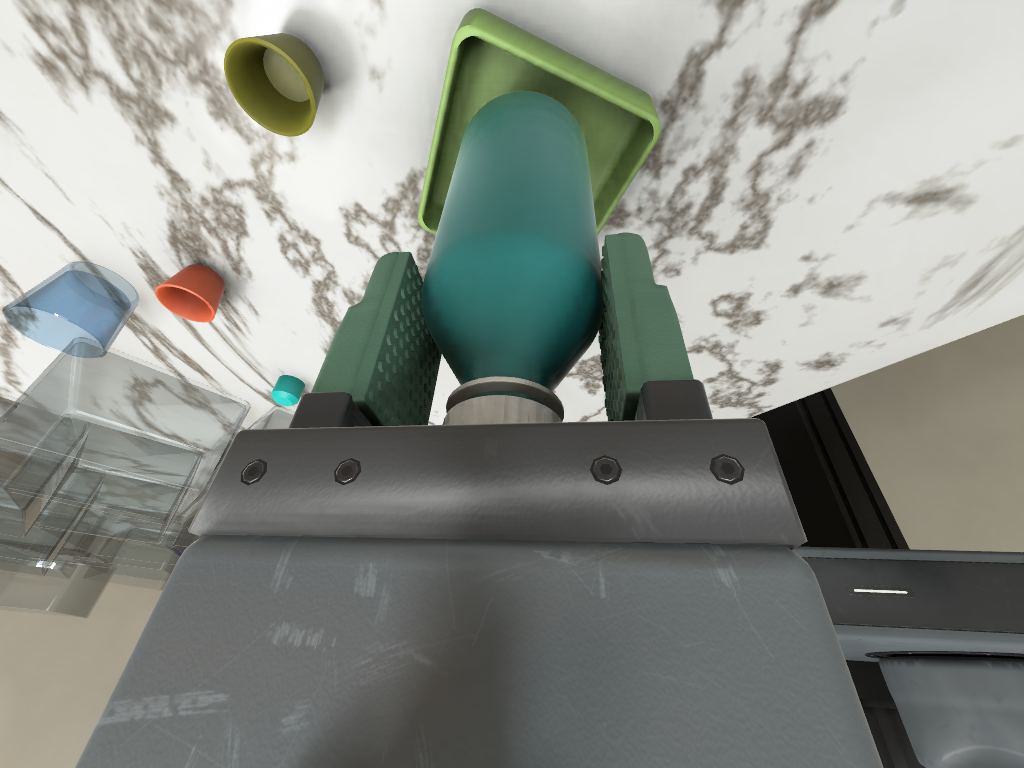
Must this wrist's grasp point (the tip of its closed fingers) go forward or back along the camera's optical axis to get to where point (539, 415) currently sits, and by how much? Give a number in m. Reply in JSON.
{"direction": "back", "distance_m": 0.040}

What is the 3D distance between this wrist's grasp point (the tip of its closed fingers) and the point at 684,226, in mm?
155

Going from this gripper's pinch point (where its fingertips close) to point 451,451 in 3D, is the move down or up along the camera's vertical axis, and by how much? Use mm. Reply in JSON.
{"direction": "down", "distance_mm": 40}

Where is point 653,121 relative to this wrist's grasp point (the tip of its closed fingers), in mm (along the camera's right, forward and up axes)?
(58, 37, 79)

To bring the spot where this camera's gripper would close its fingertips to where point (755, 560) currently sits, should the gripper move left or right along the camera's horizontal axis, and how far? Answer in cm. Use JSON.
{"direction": "right", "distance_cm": 3.1}

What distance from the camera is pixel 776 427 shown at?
784 mm

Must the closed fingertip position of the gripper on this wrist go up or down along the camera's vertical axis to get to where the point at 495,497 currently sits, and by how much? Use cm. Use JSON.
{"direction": "down", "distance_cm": 4.7}

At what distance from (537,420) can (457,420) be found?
18 mm

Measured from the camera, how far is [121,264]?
28.0 cm

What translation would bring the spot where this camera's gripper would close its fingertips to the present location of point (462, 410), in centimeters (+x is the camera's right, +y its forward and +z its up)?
(-1.1, -3.8, -3.5)

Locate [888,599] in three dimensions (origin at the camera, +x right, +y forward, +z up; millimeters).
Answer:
(346, 370, -198)

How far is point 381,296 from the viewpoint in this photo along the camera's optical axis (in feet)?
0.34

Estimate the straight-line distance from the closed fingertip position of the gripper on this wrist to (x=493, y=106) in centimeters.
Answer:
8.1

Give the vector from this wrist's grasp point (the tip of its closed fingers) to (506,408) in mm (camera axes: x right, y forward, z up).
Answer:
(-2, -42, -34)

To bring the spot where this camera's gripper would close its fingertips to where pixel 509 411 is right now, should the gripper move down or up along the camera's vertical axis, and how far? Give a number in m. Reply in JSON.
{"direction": "down", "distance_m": 0.035}

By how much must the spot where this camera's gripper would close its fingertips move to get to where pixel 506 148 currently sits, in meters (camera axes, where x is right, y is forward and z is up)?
(-0.002, 0.000, 0.046)

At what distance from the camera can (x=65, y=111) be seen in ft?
0.66

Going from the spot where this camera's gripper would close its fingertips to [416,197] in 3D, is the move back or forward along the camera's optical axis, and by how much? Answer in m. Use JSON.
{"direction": "forward", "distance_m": 0.099}
